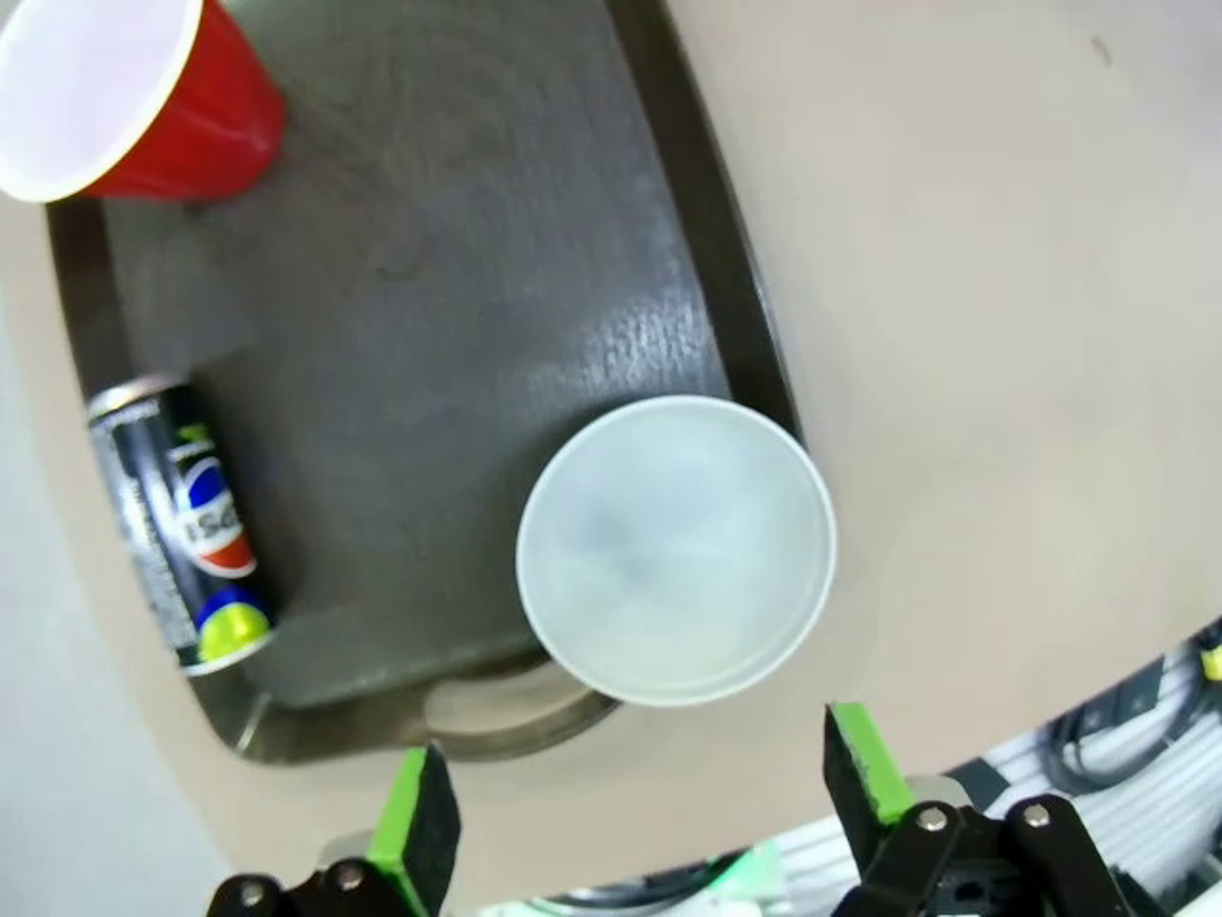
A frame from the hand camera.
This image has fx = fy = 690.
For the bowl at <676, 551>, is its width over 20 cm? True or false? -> false
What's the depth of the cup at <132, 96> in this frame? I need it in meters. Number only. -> 0.149
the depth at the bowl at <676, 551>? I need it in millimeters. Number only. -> 289
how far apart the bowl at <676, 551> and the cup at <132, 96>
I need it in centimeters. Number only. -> 26.3
